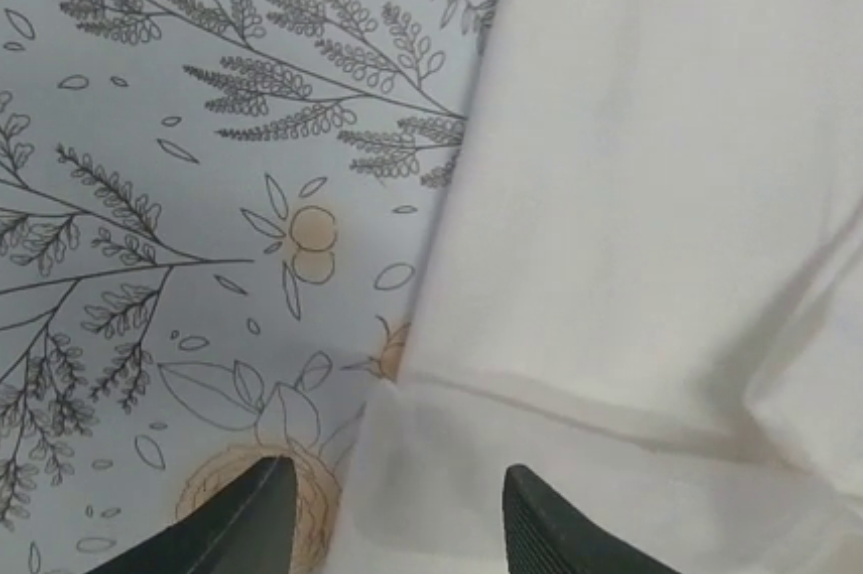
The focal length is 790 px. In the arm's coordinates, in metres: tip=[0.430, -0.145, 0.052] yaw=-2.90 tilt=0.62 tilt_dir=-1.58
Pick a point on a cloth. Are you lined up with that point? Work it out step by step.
Cloth: pixel (741, 293)
Spot straight below the gripper: (361, 410)
Gap right in the picture ≈ 0.096 m
Gap up in the picture ≈ 0.027 m
Picture right, in the arm's axes = (cos(yaw), sin(yaw)) = (cos(-2.90), sin(-2.90)) = (-0.971, -0.239)
Picture up, in the arm's axes = (-sin(yaw), cos(yaw)) = (0.239, -0.971)
Move = gap right * picture right + gap up * picture up = 0.096 * (-0.971, -0.239) + 0.027 * (0.239, -0.971) = (-0.087, -0.049) m
Goal = tip + move = (0.430, -0.145) + (-0.087, -0.049) = (0.343, -0.194) m
Length of the move = sqrt((-0.087)^2 + (-0.049)^2) = 0.100 m
Lined up (within 0.02 m)? 0.100 >= 0.02, so no
